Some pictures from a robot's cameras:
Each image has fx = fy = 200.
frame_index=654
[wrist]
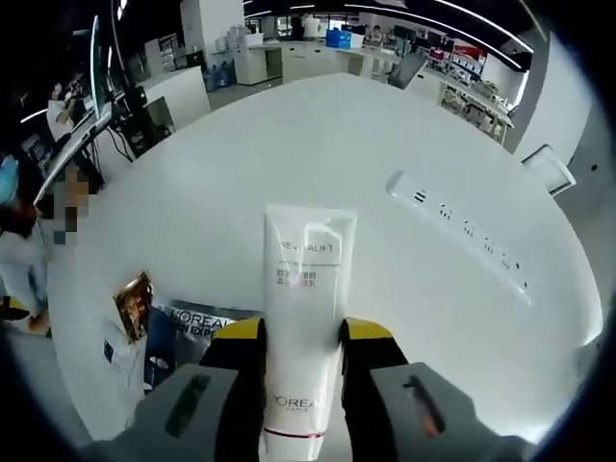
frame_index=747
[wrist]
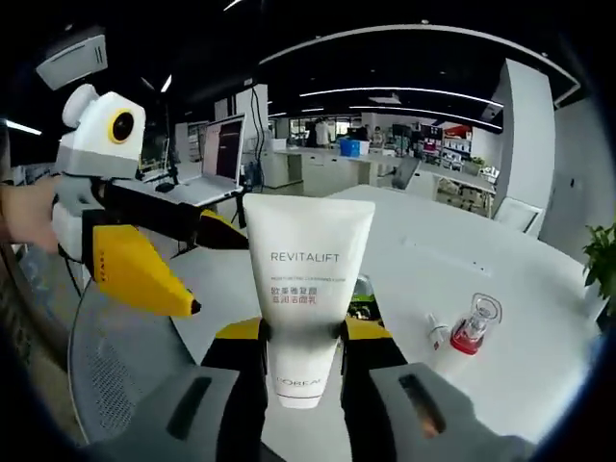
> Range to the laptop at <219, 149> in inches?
Roughly 25.6 inches from the viewpoint.
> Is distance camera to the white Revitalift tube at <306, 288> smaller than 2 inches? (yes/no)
no
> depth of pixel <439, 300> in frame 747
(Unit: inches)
It's 13.2 inches away.
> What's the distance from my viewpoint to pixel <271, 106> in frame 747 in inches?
Close to 196.4 inches.
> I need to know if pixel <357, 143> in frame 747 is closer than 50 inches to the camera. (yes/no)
no
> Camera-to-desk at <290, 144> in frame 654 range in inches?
Roughly 11.6 inches.
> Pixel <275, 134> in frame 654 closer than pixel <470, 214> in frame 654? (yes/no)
no
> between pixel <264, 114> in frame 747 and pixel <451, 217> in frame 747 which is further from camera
Pixel <264, 114> in frame 747 lies farther out.
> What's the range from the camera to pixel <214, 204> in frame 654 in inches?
8.9 inches from the camera.
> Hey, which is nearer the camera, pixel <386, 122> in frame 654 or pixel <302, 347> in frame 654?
Pretty sure it's pixel <302, 347> in frame 654.
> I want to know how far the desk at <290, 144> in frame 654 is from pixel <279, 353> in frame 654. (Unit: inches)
Straight line: 11.1 inches.
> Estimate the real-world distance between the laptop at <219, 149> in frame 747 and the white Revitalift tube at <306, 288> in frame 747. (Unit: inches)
Straight line: 28.1 inches.
